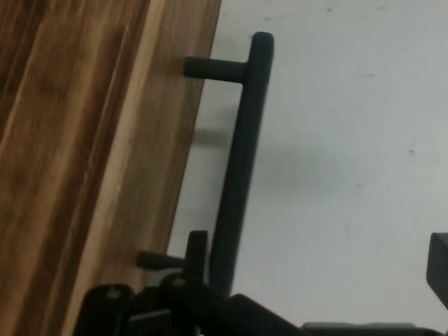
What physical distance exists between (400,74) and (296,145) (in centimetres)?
9.4

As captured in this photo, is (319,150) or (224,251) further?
(319,150)

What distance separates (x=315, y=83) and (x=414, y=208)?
0.118 m

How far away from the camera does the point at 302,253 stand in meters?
0.344

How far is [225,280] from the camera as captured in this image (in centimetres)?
25.7

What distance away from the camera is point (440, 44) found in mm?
370

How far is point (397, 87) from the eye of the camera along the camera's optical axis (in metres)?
0.367

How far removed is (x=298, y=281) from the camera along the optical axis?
339 mm

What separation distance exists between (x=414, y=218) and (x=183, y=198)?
16.3 centimetres

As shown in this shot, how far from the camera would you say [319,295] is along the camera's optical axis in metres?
0.333

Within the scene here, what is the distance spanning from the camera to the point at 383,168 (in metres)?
0.351

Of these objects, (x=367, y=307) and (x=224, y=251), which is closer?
(x=224, y=251)

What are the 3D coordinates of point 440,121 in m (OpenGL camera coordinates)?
(0.154, 0.033, -0.353)

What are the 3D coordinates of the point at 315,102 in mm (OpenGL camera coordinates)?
(70, 50, -376)

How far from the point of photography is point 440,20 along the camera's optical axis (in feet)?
1.235

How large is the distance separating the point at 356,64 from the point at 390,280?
0.533 feet
